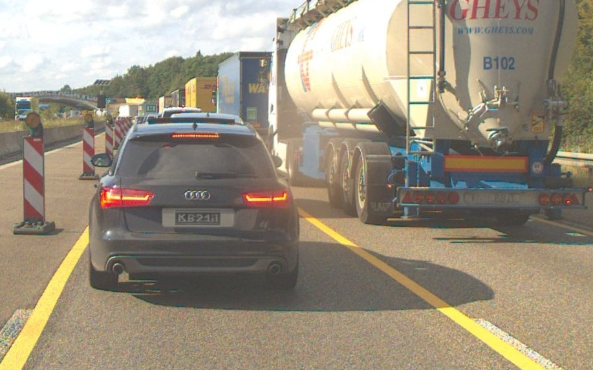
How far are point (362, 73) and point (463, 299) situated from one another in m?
7.07

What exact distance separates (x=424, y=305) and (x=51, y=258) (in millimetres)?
4413

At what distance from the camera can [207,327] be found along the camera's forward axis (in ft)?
25.2

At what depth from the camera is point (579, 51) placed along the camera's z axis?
13861 millimetres

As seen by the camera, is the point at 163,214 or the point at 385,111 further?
the point at 385,111

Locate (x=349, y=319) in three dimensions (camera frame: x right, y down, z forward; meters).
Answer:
(0.40, 0.99, 8.22)

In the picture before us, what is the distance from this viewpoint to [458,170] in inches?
537

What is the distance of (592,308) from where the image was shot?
888 centimetres

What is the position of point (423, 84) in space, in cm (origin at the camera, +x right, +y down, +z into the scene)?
(160, -123, 1345)

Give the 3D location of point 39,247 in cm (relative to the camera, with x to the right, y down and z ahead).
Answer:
(-298, 70, 1199)

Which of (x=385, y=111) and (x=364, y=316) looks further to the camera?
(x=385, y=111)

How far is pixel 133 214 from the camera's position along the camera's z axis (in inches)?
331

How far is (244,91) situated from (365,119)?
26405 millimetres

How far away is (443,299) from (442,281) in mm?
984

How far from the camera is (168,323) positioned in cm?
781

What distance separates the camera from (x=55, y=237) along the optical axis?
525 inches

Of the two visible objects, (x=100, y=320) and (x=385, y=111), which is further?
(x=385, y=111)

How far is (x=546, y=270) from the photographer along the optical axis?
434 inches

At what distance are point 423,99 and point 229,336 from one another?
6.93 m

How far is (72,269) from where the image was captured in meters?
10.3

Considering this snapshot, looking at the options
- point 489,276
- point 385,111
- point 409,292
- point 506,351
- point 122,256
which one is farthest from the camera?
point 385,111

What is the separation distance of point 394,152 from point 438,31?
7.73ft

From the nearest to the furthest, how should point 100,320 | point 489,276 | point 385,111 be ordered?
point 100,320
point 489,276
point 385,111
